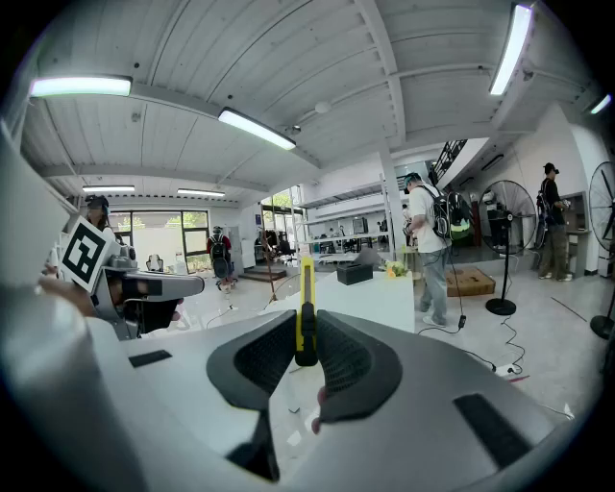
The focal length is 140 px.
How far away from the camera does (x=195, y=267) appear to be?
438.5cm

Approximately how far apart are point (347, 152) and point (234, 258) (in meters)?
4.94

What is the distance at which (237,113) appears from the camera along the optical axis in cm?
122.6

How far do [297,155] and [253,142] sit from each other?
875 mm

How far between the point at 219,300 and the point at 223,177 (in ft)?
9.36

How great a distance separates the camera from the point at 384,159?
243.6 centimetres

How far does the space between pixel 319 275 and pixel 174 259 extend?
15.536 feet

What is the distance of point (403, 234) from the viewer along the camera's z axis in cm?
236.5

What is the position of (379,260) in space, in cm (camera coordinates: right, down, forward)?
(110.2, 28.7, 216.4)

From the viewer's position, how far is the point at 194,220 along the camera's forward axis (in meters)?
4.45

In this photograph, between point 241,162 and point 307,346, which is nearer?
point 307,346

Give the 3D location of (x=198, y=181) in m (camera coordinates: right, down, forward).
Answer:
(-2.570, -1.430, 2.749)

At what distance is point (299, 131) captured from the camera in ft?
5.43

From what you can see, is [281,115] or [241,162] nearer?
[281,115]

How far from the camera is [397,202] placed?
2.40 meters

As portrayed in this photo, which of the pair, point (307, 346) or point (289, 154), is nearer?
point (307, 346)

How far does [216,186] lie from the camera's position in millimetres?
3675
